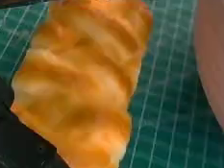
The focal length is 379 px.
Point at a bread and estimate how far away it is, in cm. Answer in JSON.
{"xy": [83, 79], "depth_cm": 16.9}
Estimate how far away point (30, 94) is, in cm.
16.8
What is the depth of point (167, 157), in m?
0.206
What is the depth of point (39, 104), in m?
0.164
